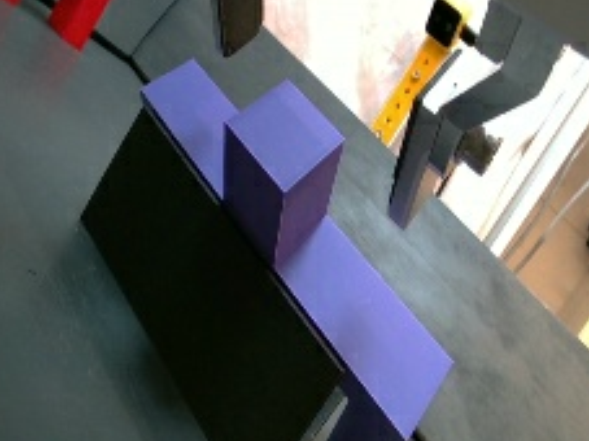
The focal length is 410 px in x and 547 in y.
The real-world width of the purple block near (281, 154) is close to 4.6 centimetres.
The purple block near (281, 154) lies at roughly 13.5 centimetres from the camera.
